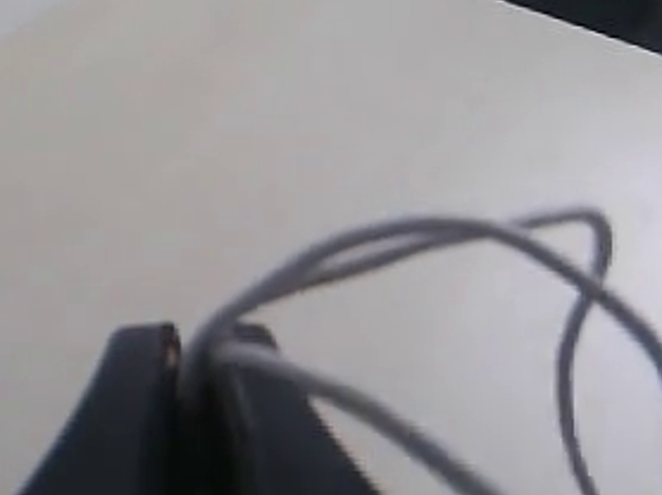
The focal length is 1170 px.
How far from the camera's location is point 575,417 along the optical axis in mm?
593

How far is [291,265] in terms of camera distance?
2.060ft

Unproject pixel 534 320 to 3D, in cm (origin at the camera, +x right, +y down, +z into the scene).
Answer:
(10.4, 3.6, 63.9)

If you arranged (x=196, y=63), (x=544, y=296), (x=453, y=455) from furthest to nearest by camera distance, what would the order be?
(x=196, y=63)
(x=544, y=296)
(x=453, y=455)

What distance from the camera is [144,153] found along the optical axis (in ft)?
2.293

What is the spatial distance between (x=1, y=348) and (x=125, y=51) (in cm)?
27.8

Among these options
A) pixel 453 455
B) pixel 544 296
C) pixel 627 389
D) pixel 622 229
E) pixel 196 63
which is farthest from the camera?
pixel 196 63

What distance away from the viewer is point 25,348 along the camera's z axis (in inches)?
22.57

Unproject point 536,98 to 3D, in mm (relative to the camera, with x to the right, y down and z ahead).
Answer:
(136, -100, 798)

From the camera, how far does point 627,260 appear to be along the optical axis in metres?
0.685

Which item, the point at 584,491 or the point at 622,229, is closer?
the point at 584,491

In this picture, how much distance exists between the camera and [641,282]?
673 mm

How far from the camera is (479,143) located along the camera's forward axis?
0.751 m

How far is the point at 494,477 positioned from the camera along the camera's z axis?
55.9cm

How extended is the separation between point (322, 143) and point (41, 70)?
0.193 m

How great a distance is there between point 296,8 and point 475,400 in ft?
1.210

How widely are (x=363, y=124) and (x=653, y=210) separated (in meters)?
0.176

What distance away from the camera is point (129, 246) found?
63.8cm

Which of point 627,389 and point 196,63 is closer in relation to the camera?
point 627,389

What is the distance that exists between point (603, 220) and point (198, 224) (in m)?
0.234

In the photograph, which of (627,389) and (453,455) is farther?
(627,389)

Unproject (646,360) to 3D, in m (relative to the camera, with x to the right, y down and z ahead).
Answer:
(0.155, 0.054, 0.627)

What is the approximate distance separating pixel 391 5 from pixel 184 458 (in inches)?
31.20
